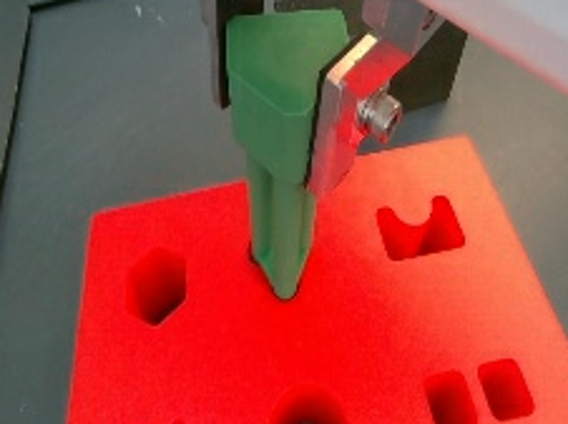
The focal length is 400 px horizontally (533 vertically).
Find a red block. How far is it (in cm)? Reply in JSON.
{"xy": [446, 382], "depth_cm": 18.1}
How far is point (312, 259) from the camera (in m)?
0.208
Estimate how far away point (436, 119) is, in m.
0.314
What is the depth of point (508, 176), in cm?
28.2
